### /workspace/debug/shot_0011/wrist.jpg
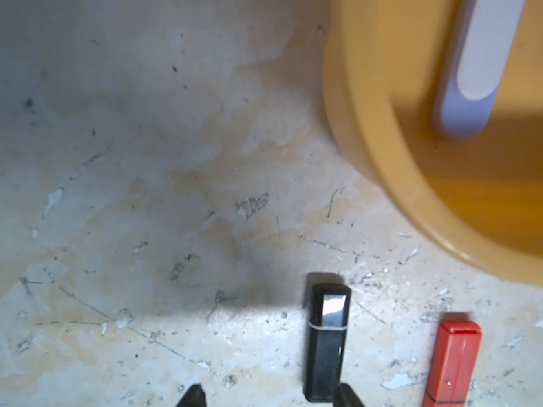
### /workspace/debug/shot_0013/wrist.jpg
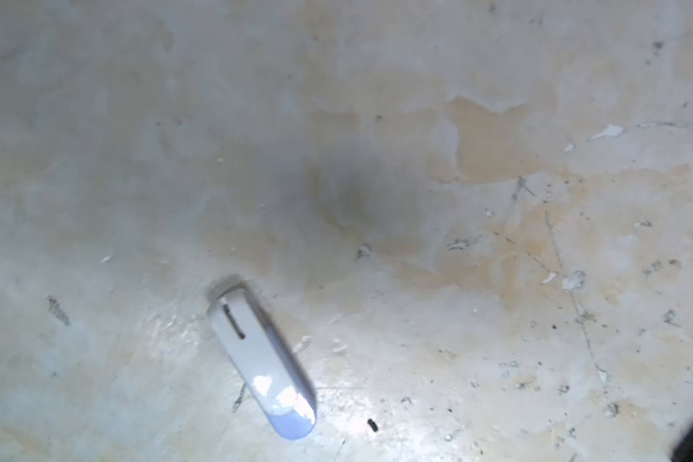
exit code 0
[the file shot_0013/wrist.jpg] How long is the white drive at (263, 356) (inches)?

2.3 inches

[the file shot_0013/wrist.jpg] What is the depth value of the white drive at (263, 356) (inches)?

6.1 inches

